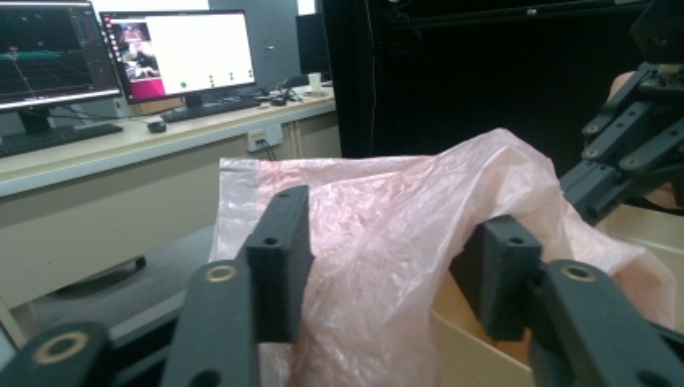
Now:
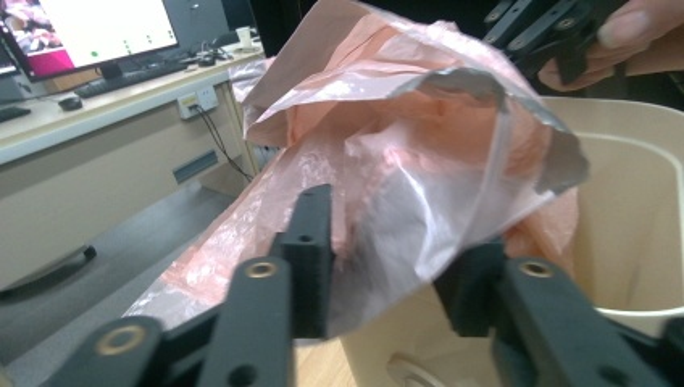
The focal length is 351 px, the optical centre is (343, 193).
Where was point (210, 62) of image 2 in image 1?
[281, 102]
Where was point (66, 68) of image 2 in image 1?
[159, 95]
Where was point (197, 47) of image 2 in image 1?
[271, 87]
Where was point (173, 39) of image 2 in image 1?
[251, 78]
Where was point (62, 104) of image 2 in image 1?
[150, 126]
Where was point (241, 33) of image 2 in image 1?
[312, 78]
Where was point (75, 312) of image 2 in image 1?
[118, 318]
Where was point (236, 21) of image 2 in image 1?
[309, 67]
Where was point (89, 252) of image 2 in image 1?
[140, 262]
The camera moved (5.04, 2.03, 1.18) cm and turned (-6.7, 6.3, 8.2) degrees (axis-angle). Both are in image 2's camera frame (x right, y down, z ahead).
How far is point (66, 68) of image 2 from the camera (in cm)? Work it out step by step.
In image 1: (159, 95)
Lens distortion: small
Without the rotation = (159, 95) rotated by (6.7, -6.3, -8.2) degrees = (81, 74)
Parallax in x = 81 - 66 = 15 px
Pixels from centre = 81 - 343 = -262 px
Depth = (focal length · move right - pixels from centre · move ahead) / parallax = (351 · 5.04 - (-262) · 1.18) / 15 = (1769.04 - (-309.16)) / 15 = 2078.2 / 15 = 138.5 cm
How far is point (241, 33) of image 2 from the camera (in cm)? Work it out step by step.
In image 1: (312, 78)
Lens distortion: small
Without the rotation = (312, 78) rotated by (6.7, -6.3, -8.2) degrees = (250, 37)
Parallax in x = 250 - 241 = 9 px, too small to triangulate
Estimated depth ≈ 193.3 cm
